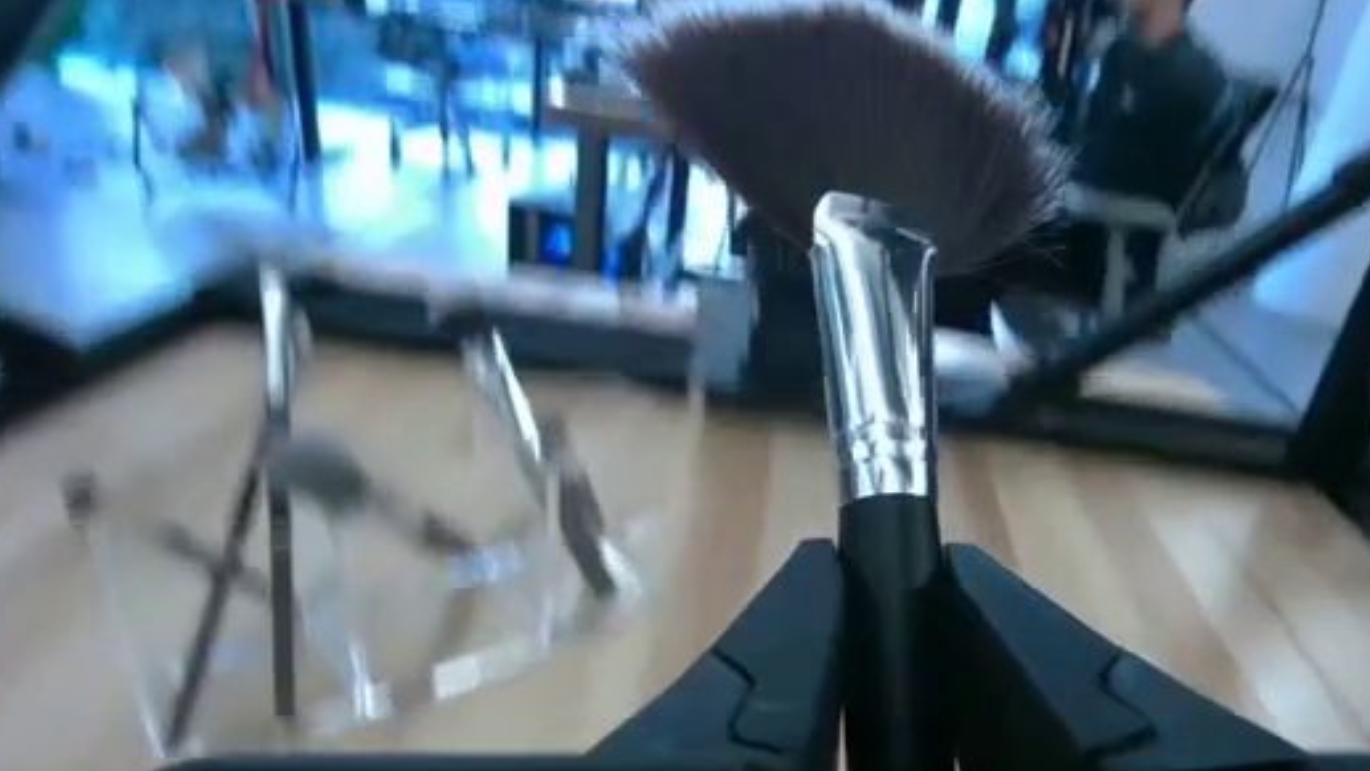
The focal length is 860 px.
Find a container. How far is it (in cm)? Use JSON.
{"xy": [361, 563], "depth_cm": 36.4}
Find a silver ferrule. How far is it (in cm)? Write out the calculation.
Pixel: (875, 351)
Endpoints: (824, 348), (930, 346)
Span in the image = sqrt((930 - 824)^2 + (348 - 346)^2) = 106 px
Actual span: about 1.4 cm
Distance = focal length * actual span / span in the image = 860 * 1.4 / 106 = 11.4 cm
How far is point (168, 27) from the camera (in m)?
3.437
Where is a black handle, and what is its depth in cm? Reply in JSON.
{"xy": [889, 549], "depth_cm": 9.9}
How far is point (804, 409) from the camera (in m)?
0.546
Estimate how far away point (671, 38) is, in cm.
12.1
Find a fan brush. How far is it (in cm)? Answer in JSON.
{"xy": [851, 112], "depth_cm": 12.1}
